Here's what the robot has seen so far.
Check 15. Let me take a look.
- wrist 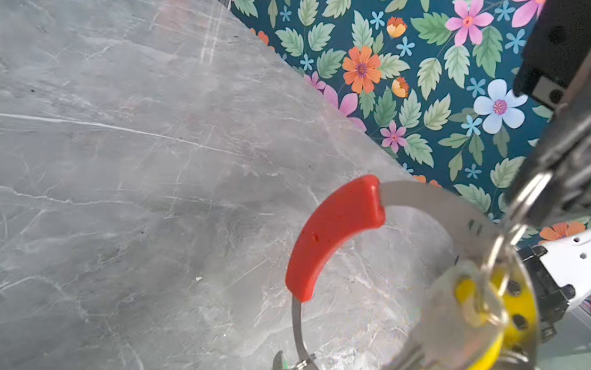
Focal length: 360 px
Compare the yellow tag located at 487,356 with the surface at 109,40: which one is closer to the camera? the yellow tag located at 487,356
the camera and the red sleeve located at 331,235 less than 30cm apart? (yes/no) yes
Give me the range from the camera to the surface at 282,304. 38.4cm
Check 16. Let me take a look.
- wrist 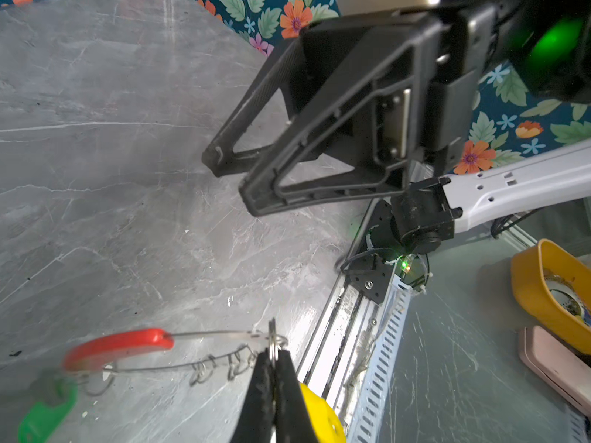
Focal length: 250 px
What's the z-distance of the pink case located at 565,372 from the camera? 47.1cm
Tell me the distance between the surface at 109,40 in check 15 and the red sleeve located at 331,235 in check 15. 56.6cm
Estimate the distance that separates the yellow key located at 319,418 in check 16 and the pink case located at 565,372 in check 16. 64.8cm
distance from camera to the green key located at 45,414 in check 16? 21.8cm
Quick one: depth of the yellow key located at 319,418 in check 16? 6.3cm
